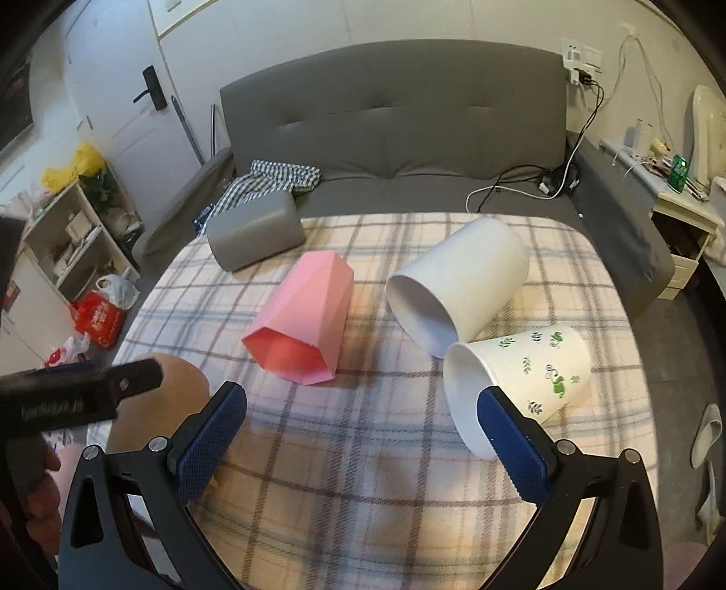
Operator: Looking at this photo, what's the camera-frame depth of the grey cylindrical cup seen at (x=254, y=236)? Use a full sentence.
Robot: The range from the camera to the grey cylindrical cup seen at (x=254, y=236) is 0.278 metres.
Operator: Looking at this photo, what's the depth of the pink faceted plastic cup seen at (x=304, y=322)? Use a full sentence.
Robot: The range from the camera to the pink faceted plastic cup seen at (x=304, y=322) is 0.171 metres.
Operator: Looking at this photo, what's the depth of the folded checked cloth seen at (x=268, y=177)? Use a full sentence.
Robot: The range from the camera to the folded checked cloth seen at (x=268, y=177) is 0.853 metres.
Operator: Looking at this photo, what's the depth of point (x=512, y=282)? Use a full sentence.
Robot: The range from the camera to point (x=512, y=282) is 0.181 metres.
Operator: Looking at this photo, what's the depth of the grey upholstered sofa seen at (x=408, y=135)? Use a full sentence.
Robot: The range from the camera to the grey upholstered sofa seen at (x=408, y=135) is 0.717 metres.
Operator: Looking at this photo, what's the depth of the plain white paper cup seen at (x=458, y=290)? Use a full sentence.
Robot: The range from the camera to the plain white paper cup seen at (x=458, y=290) is 0.159 metres.
